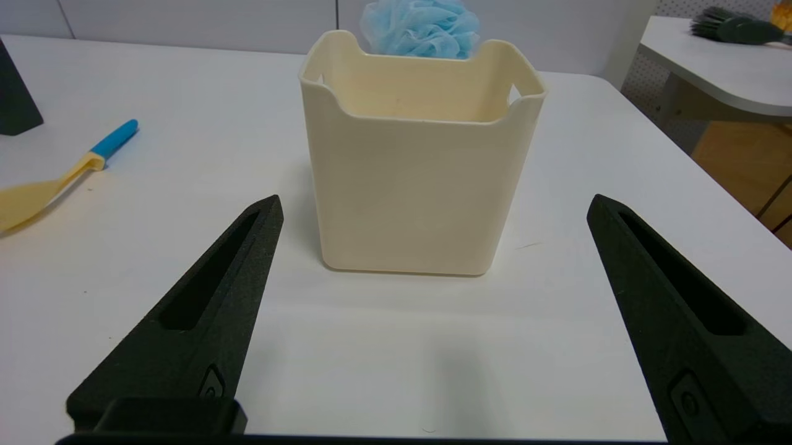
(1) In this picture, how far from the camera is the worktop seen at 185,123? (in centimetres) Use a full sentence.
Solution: The range from the camera to the worktop seen at 185,123 is 41.1 cm.
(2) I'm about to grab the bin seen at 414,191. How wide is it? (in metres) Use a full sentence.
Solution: The width of the bin seen at 414,191 is 0.108 m.
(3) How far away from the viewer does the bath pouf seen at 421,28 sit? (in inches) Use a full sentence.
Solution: The bath pouf seen at 421,28 has a depth from the camera of 17.6 in.
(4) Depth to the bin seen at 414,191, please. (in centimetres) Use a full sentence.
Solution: The estimated depth of the bin seen at 414,191 from the camera is 21.1 cm.
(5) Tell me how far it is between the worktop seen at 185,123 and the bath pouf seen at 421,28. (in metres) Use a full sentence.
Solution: The vector from the worktop seen at 185,123 to the bath pouf seen at 421,28 has a length of 0.273 m.
